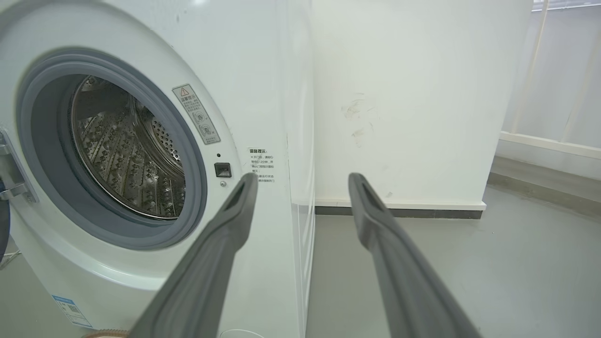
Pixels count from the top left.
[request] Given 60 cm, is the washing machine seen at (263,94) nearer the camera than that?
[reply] yep
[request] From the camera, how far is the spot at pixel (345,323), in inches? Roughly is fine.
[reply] approx. 23 in
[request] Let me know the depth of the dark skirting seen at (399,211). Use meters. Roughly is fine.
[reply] approx. 0.97 m
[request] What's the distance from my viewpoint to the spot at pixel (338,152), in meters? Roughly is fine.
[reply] approx. 0.93 m
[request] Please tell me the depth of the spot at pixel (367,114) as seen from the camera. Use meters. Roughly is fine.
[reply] approx. 0.86 m
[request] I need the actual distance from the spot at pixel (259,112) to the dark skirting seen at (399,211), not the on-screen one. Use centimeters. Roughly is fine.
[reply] approx. 88 cm
